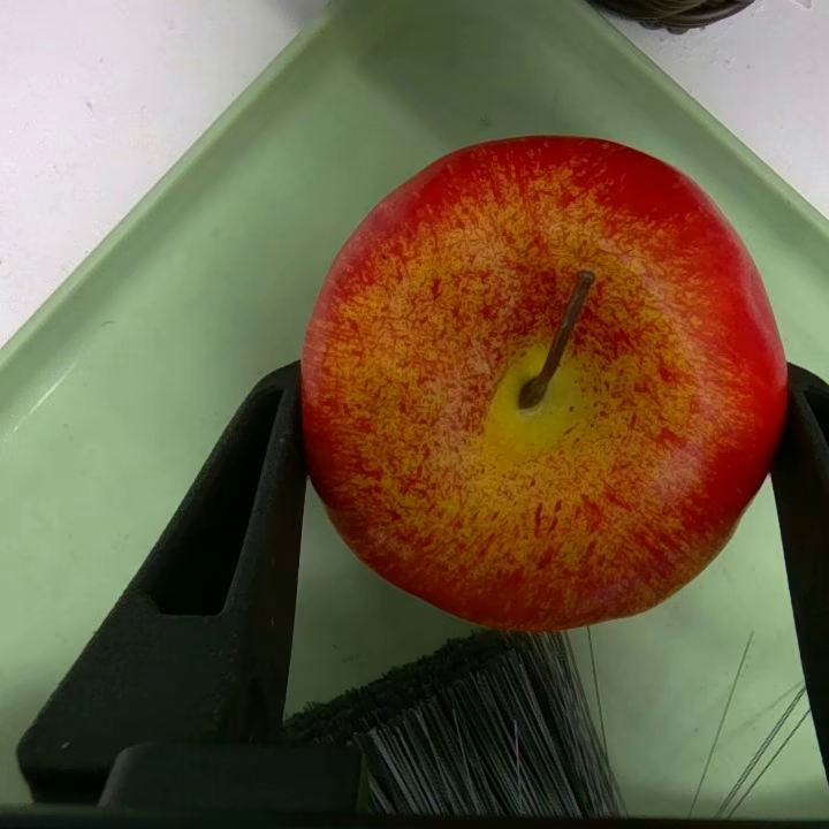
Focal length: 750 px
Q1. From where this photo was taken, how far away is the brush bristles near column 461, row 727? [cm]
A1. approximately 13.4 centimetres

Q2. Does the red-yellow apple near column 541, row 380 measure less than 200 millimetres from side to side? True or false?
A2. true

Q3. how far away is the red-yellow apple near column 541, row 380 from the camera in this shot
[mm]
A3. approximately 99 millimetres

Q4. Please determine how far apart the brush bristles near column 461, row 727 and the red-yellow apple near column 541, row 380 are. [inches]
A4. approximately 2.8 inches

